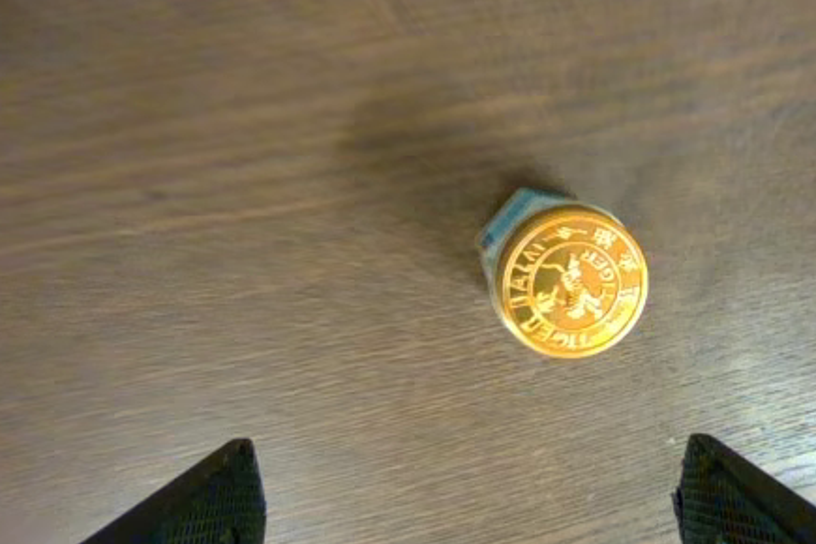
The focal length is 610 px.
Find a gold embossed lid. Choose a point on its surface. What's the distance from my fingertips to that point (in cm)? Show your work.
Where the fingertips would meet: pixel (470, 470), depth ≈ 9.5 cm
Gold embossed lid: pixel (573, 274), depth ≈ 15.6 cm
Ahead = object depth − fingertip depth = 15.6 − 9.5 = 6.1 cm
Right of the fingertips ≈ 2.6 cm
Down from the fingertips ≈ -2.9 cm
Straight-line distance = √(ahead² + right² + down²) = √(6.1² + 2.6² + (-2.9)²) = 7.2 cm
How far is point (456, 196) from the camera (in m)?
0.205
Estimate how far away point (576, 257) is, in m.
0.155
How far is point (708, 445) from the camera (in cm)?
8.8
